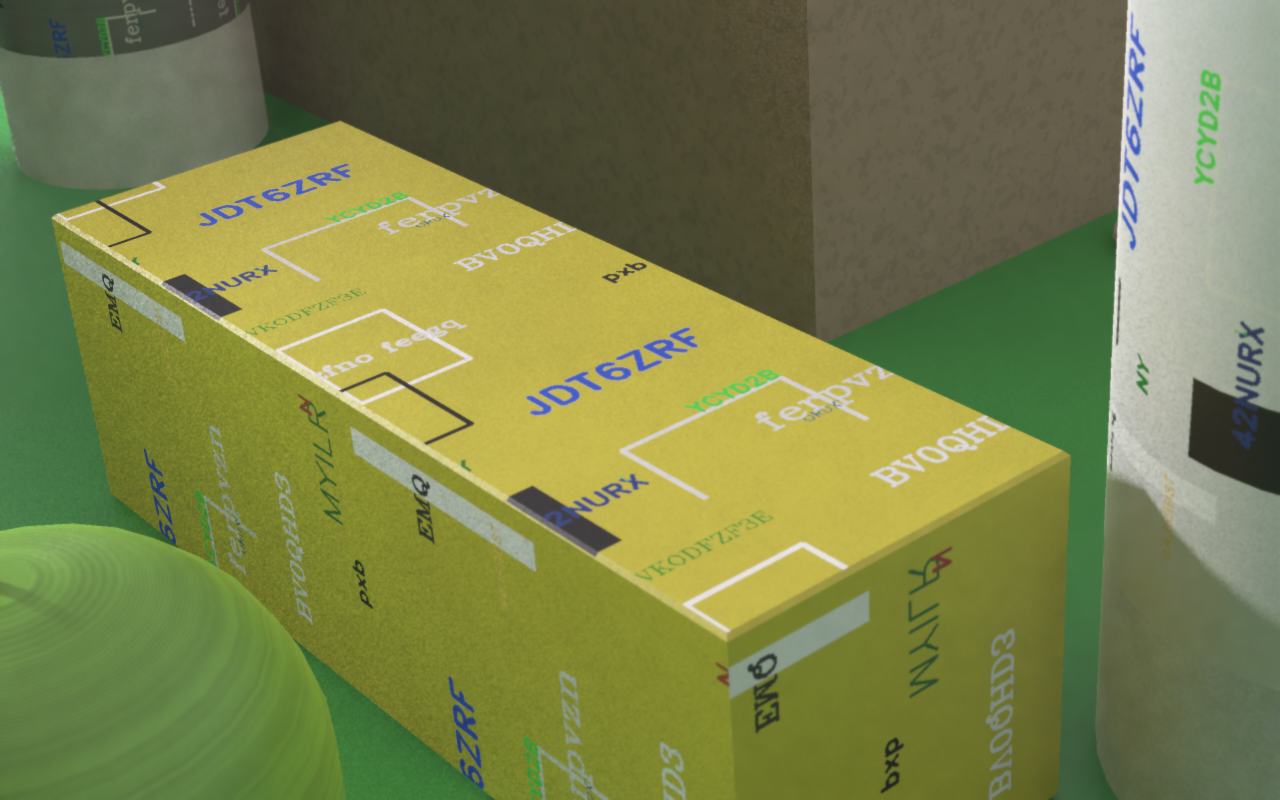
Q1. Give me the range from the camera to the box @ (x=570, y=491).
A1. ~32.1 centimetres

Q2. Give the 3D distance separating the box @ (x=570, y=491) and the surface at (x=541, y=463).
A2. ~1.0 centimetres

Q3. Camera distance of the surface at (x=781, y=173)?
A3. ~48.8 centimetres

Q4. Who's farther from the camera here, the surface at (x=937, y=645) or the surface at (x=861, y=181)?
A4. the surface at (x=861, y=181)

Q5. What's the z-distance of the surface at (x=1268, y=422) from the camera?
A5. ~29.2 centimetres

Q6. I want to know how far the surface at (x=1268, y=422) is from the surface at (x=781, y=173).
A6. ~21.1 centimetres

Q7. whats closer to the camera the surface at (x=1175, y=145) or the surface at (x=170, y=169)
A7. the surface at (x=1175, y=145)

